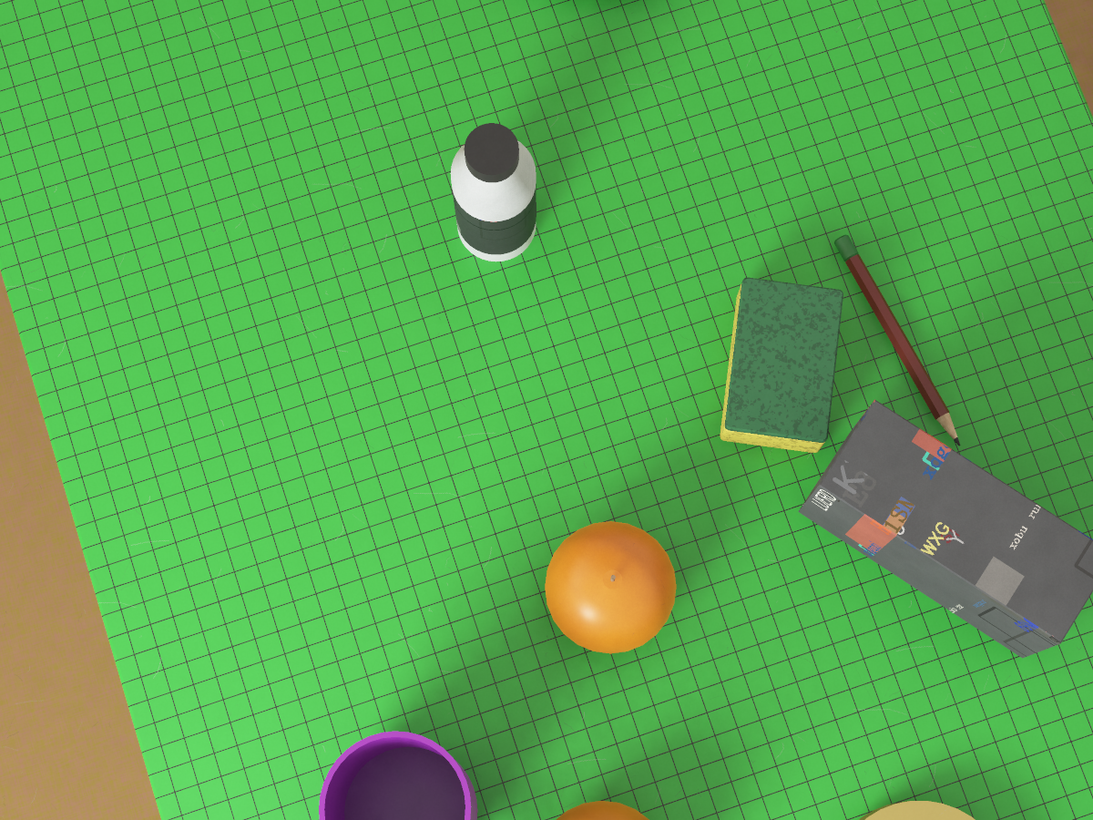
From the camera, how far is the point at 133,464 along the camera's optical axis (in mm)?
1206

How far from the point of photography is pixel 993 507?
111.0 cm

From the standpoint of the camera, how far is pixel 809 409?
3.856ft

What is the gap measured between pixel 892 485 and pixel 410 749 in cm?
31.5

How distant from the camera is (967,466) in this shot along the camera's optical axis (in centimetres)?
111.5

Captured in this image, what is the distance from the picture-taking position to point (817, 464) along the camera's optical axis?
3.960 ft

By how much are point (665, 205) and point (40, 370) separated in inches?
15.42

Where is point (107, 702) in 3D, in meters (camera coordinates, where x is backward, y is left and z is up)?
(-1.859, 0.403, -0.268)

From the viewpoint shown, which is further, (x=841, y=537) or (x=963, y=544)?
(x=841, y=537)

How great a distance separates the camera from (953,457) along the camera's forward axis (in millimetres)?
1116

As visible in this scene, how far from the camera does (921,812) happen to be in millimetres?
1141

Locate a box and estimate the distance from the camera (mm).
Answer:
[955, 532], 1107 mm

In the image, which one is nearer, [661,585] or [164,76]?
[661,585]

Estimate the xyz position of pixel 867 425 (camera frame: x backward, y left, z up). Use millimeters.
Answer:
(-1119, -178, -9)

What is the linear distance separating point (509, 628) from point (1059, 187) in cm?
43.3

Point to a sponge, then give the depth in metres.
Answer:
(781, 365), 1.181 metres

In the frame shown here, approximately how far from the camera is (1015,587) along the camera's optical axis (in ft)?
3.612

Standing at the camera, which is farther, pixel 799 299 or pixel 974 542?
pixel 799 299

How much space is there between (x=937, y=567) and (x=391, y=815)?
34.1cm
